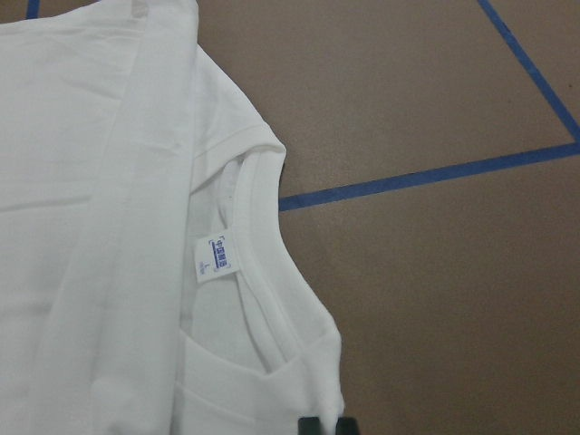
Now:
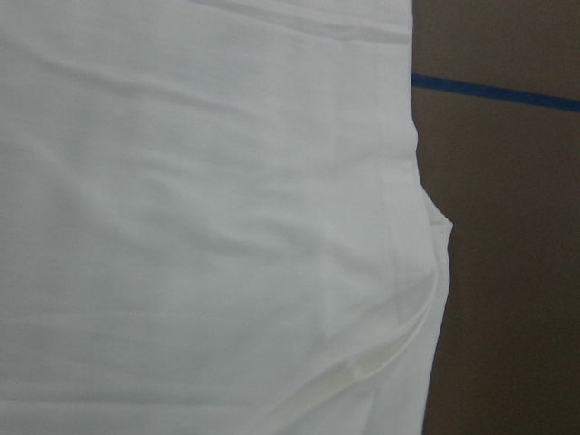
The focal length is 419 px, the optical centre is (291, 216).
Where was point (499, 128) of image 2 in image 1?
[406, 220]
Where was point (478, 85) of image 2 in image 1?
[370, 184]
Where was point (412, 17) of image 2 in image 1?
[286, 142]
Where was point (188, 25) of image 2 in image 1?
[58, 232]
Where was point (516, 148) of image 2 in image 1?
[431, 236]
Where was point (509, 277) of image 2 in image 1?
[462, 396]
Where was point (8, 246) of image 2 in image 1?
out of view
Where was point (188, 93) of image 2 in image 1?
[59, 301]
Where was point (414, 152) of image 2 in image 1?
[310, 282]
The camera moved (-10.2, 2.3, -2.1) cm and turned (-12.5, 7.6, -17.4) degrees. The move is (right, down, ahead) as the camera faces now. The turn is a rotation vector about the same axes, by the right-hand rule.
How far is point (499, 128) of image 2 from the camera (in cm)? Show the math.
In image 1: (406, 220)
Lens distortion: small
Without the rotation = (406, 220) rotated by (12.5, -7.6, 17.4) degrees = (357, 156)
Parallax in x = 357 - 499 = -142 px
Pixels from centre = 357 - 291 = 66 px
Depth = (focal length * move right - pixels from centre * move ahead) / parallax = (419 * (-10.2) - 66 * (-2.1)) / (-142) = (-4273.8 - (-138.6)) / (-142) = -4135.2 / (-142) = 29.1 cm
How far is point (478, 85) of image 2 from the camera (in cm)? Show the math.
In image 1: (370, 184)
Lens distortion: small
Without the rotation = (370, 184) rotated by (12.5, -7.6, 17.4) degrees = (336, 109)
Parallax in x = 336 - 478 = -142 px
Pixels from centre = 336 - 291 = 45 px
Depth = (focal length * move right - pixels from centre * move ahead) / parallax = (419 * (-10.2) - 45 * (-2.1)) / (-142) = (-4273.8 - (-94.5)) / (-142) = -4179.3 / (-142) = 29.4 cm
